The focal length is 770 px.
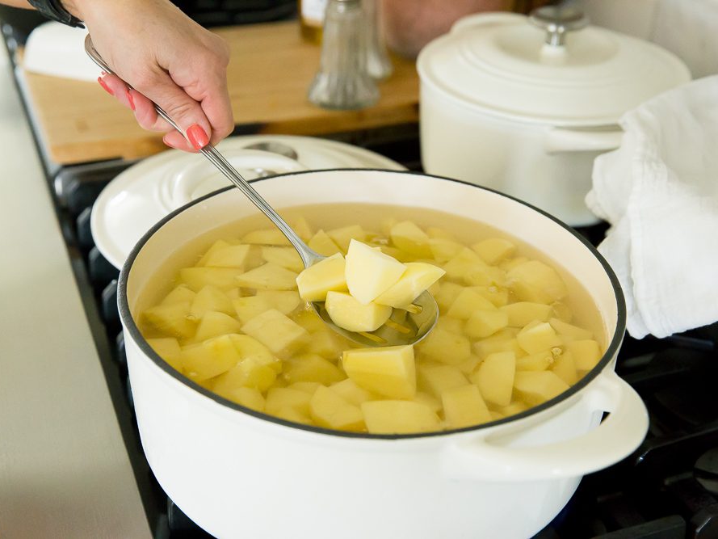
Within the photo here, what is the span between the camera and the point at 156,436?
1.46 feet

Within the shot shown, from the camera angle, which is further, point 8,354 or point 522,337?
point 8,354

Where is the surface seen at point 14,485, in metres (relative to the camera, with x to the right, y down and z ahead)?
(-0.22, 0.14, 0.50)

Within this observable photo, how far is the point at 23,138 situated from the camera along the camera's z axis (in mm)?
892

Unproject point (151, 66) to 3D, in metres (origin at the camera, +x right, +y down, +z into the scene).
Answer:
(-0.17, -0.17, 0.63)

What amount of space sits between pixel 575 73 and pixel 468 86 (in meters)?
0.10

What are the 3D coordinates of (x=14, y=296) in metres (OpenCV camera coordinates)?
(-0.30, 0.02, 0.67)

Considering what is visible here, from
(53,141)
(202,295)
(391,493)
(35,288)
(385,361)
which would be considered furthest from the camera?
(53,141)

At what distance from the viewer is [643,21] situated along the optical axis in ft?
3.19

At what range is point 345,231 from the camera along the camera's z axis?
625 millimetres

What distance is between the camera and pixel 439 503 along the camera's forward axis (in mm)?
394

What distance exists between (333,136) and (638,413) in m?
0.69

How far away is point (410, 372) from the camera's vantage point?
1.51ft

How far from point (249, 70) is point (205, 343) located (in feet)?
2.09

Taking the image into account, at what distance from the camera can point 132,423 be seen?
59 centimetres

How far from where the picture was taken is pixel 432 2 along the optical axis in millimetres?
983

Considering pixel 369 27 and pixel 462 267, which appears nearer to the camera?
pixel 462 267

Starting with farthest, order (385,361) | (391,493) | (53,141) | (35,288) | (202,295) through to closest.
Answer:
(53,141) → (35,288) → (202,295) → (385,361) → (391,493)

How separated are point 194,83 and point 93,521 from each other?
35 centimetres

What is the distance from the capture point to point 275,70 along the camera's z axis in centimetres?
104

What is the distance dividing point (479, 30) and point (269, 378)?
1.73ft

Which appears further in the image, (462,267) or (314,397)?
(462,267)

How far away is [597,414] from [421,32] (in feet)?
2.32
